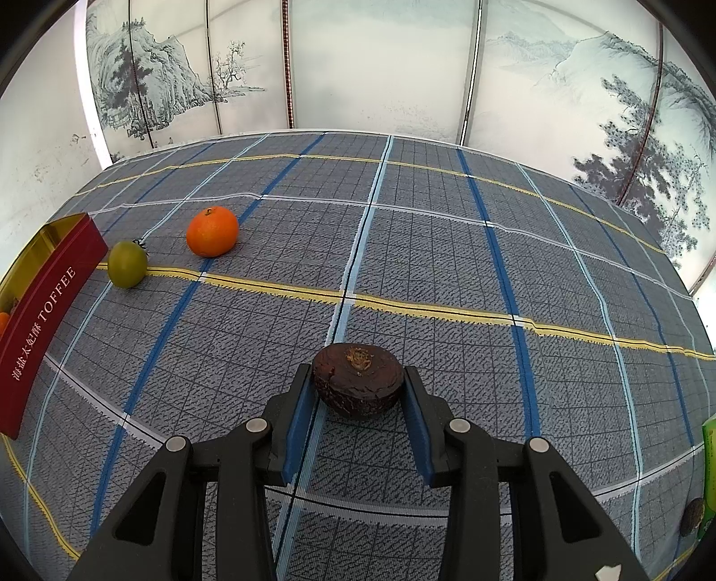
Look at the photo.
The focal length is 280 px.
The small orange at (212, 232) appears at a camera distance of 166 millimetres.
The bench at (447, 250) and the spot at (293, 209) sit about 130 millimetres from each other.
With the dark brown fruit at (357, 384) set to zero depth, the green fruit at (127, 263) sits at 47 millimetres.
The distance between the lens and the bench at (447, 250) is 189 millimetres.
The distance between the lens and the spot at (228, 216) is 173 millimetres.
The distance between the lens and the spot at (155, 421) is 106 millimetres.
distance from the small orange at (212, 232) to the dark brown fruit at (357, 384) is roughly 142 millimetres
Looking at the spot at (496, 146) and the spot at (293, 209), what sits nearer the lens is the spot at (293, 209).
